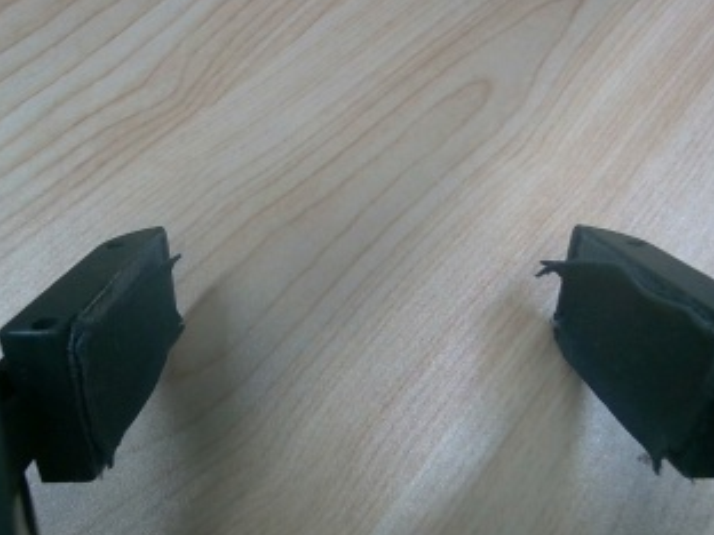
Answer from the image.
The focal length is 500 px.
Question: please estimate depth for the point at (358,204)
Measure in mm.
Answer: Approximately 114 millimetres.

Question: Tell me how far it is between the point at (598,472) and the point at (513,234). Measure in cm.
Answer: 5.0 centimetres or so.

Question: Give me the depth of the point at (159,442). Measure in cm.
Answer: The depth is 9.1 centimetres.

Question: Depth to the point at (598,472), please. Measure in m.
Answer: Close to 0.093 metres.

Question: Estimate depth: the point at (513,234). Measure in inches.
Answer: Depth: 4.4 inches.

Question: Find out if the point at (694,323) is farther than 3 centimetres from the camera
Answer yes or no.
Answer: yes

